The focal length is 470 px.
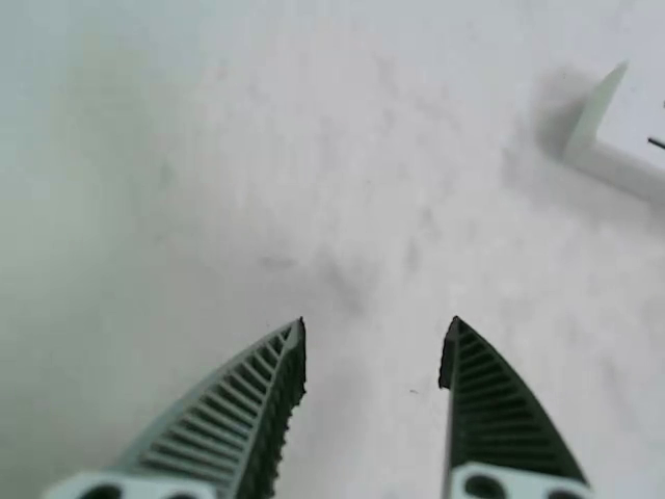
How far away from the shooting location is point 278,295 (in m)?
0.187

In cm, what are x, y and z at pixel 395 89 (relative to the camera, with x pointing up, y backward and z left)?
(6.5, -18.8, -2.5)

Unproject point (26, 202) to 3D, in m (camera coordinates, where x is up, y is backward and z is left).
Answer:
(0.022, -0.209, 0.136)

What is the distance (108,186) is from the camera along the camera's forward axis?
0.203m

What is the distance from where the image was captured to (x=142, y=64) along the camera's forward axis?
0.681 ft

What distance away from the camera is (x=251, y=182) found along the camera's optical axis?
193mm

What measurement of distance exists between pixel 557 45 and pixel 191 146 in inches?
5.92

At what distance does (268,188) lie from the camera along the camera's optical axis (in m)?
0.192

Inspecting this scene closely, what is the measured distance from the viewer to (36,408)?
19.9cm

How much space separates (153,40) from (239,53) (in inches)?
1.61

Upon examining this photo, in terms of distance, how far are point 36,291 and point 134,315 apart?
4.8cm

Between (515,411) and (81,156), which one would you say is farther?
(81,156)

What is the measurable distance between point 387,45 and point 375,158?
0.047m

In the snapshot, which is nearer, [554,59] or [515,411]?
[515,411]

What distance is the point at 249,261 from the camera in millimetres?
190

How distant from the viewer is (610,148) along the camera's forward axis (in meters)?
0.162

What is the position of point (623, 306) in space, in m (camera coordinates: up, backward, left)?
(-0.019, -0.168, -0.103)

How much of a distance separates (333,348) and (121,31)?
0.168 metres

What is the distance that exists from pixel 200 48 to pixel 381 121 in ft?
0.286

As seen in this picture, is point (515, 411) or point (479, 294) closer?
point (515, 411)

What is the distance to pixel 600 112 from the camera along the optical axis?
0.164 metres
